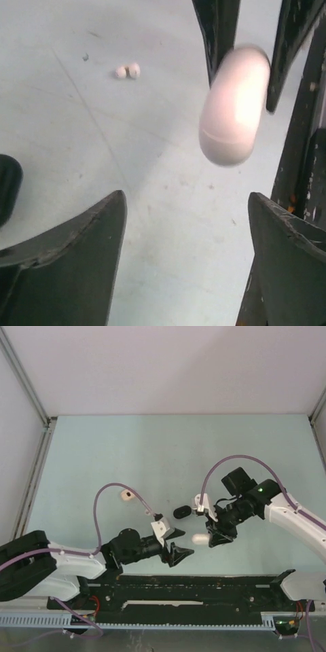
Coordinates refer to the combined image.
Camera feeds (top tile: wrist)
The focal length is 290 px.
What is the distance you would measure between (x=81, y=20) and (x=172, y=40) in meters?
0.122

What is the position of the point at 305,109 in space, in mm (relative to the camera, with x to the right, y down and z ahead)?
(181, -68, 356)

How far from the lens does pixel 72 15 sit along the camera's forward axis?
399mm

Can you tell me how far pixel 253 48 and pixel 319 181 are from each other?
204 mm

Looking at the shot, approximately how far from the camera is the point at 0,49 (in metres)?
0.349

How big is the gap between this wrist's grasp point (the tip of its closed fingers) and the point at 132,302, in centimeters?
11.2

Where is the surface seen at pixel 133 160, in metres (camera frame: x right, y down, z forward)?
(-0.027, -0.002, 0.282)

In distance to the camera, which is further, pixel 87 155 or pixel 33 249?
pixel 87 155

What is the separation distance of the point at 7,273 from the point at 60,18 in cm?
40.7

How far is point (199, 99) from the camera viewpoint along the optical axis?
33.7 cm

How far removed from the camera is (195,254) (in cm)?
23.8

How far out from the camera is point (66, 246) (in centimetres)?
8.6

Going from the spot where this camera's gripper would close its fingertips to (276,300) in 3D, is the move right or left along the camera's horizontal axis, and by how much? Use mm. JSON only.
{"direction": "right", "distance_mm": 27}

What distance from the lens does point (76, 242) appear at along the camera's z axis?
0.092 meters

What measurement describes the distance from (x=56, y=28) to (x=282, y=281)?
0.396 metres

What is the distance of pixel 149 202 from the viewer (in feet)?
0.852

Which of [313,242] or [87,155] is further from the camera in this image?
[87,155]

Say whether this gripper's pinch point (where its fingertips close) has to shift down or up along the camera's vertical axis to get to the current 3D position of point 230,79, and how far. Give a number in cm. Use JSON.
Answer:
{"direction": "up", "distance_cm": 5.3}

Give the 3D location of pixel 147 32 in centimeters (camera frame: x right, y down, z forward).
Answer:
(-2.0, -17.6, 39.5)

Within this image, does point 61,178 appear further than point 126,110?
No

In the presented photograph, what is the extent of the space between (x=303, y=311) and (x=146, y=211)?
0.621 feet

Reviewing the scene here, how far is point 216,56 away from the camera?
0.138m

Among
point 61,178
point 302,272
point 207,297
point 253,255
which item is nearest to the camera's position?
point 302,272

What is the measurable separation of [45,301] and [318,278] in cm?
6.5

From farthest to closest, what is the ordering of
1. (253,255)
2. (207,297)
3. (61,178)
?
(61,178) > (253,255) > (207,297)

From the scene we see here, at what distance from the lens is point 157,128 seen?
30.7cm

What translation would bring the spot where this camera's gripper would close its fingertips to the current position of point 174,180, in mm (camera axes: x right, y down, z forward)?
(0, -2, 125)
